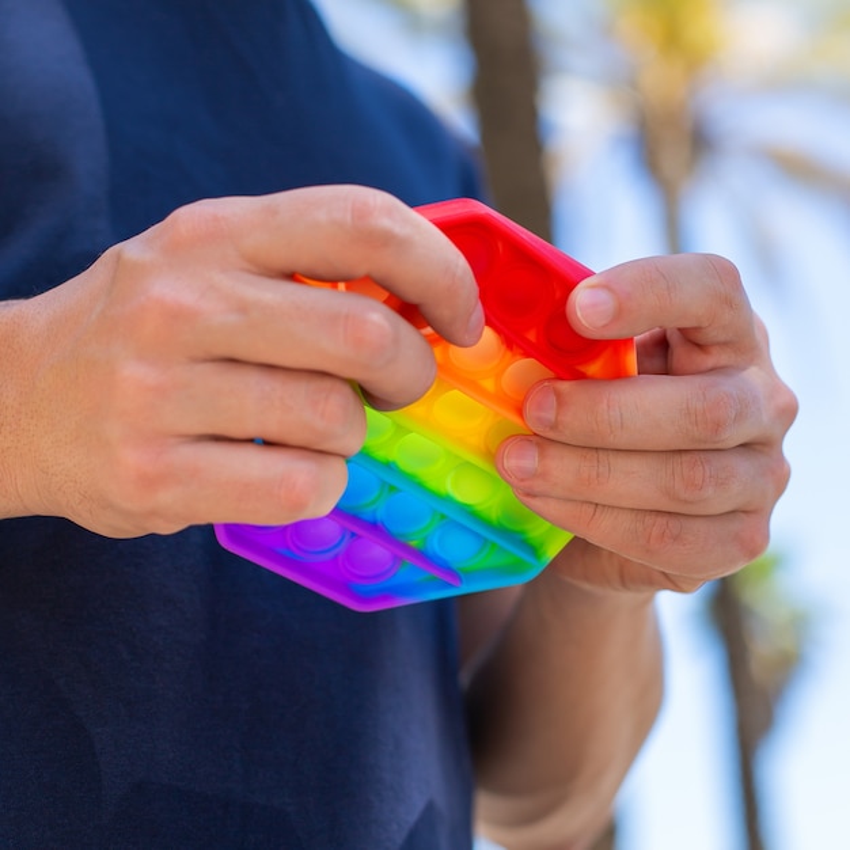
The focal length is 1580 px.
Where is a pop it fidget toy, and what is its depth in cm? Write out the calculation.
Pixel: (448, 439)
Opposite edges: (355, 606), (554, 251)
Apparent size = sqrt((554 - 355)^2 + (606 - 251)^2) = 407 px
Actual size ≈ 11.3 cm
Depth = focal length * actual size / apparent size = 1580 * 11.3 / 407 = 43.9 cm
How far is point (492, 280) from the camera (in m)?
0.413
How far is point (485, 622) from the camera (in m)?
0.645
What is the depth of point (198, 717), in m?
0.468
